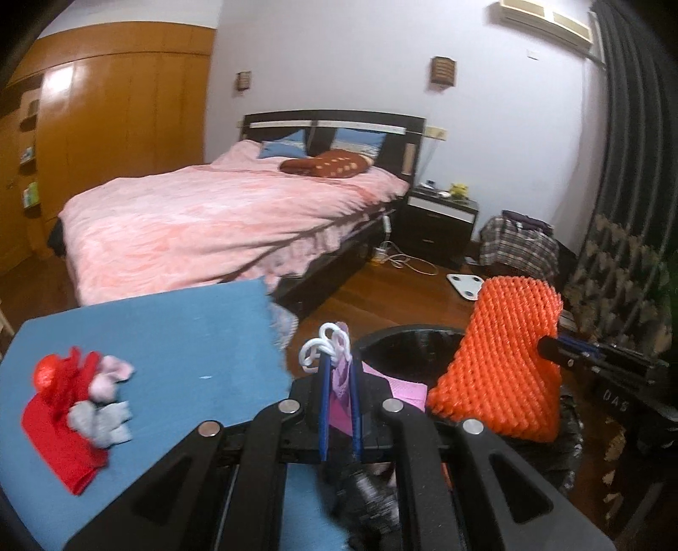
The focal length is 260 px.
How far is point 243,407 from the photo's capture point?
0.798ft

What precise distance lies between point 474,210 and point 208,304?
1613 millimetres

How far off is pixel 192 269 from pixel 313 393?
0.598m

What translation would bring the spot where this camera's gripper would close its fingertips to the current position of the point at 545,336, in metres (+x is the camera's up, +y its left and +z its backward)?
(-0.003, -0.163, -0.025)

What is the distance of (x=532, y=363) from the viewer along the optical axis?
15.3 centimetres

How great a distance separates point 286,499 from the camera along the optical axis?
168 mm

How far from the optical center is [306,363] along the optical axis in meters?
0.127

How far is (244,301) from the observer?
0.397 meters

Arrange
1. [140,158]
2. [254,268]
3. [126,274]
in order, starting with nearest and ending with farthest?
[126,274] → [254,268] → [140,158]

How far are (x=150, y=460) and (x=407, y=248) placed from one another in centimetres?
182.6

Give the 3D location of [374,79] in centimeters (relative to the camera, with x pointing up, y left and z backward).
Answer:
(173.2, -29.4, -161.3)

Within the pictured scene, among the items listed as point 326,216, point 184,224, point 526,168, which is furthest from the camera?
point 526,168

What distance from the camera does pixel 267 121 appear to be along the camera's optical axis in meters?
2.189

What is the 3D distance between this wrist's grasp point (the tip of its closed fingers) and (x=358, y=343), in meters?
0.203

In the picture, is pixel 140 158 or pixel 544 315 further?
pixel 140 158

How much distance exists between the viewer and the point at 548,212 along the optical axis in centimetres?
143.7

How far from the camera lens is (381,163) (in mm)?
1829

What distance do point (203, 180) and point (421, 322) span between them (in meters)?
1.385

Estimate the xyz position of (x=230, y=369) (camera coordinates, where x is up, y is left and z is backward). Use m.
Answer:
(-0.097, 0.130, -0.282)

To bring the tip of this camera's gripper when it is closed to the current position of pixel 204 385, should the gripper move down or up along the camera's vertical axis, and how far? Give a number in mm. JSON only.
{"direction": "down", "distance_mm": 76}

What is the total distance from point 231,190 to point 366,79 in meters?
1.630

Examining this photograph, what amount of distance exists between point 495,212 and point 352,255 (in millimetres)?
1234

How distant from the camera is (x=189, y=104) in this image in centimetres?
224.8

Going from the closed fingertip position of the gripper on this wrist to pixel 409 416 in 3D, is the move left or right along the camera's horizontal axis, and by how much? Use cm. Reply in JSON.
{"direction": "right", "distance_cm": 2.1}

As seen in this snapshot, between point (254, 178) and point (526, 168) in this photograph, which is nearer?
point (254, 178)

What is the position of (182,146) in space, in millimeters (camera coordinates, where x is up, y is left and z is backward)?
(1805, 1984, -2484)

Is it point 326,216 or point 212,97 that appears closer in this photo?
point 326,216
